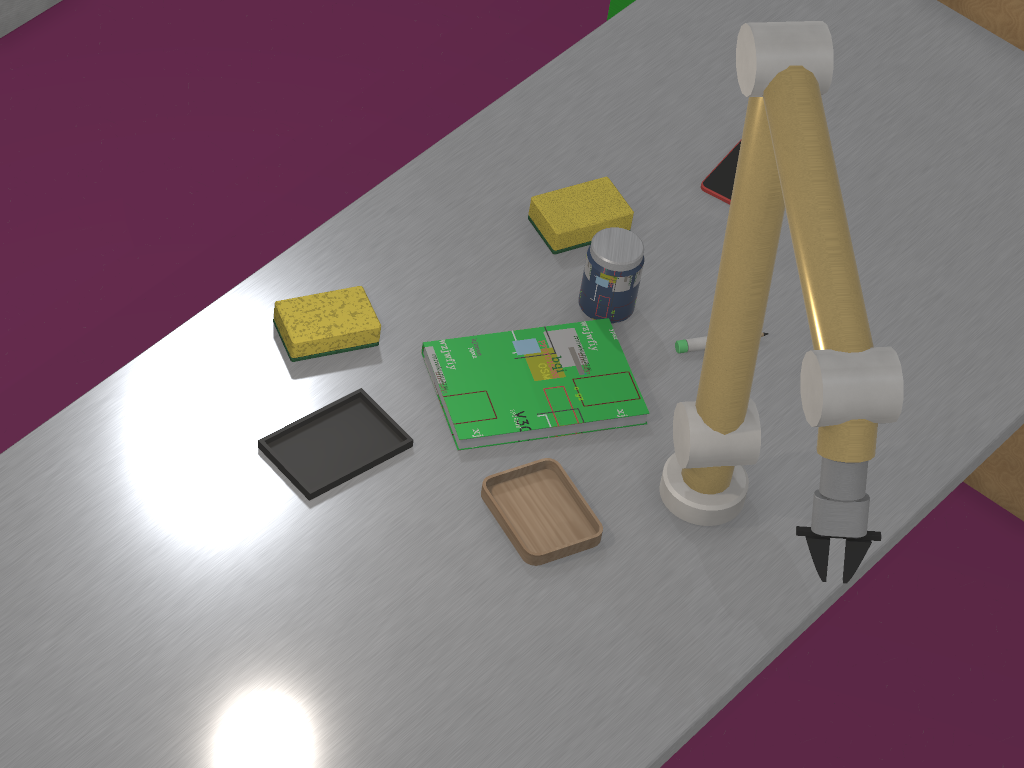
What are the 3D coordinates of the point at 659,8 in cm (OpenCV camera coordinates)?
(20.0, -51.0, 443.6)

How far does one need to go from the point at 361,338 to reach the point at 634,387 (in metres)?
0.332

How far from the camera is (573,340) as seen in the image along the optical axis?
3.952 meters

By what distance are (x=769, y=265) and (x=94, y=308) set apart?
68.04 inches

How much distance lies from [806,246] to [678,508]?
0.564 meters

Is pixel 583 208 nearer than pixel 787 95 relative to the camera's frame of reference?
No

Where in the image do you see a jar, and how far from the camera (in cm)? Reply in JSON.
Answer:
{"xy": [612, 275], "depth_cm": 394.1}

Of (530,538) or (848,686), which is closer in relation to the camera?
(530,538)

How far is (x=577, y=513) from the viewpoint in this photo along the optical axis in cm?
378.1

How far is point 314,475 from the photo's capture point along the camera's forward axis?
3.774 m

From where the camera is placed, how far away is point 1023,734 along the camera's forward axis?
4.666m

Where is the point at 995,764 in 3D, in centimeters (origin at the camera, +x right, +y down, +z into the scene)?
(68.4, 53.8, 462.2)

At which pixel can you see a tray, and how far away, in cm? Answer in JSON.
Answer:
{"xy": [541, 511], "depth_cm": 377.7}

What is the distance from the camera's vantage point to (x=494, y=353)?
12.864ft

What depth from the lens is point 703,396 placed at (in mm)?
3696

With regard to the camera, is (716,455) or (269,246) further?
(269,246)

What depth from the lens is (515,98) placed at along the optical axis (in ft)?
14.021

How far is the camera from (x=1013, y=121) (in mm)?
4361

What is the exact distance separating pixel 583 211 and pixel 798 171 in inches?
30.45
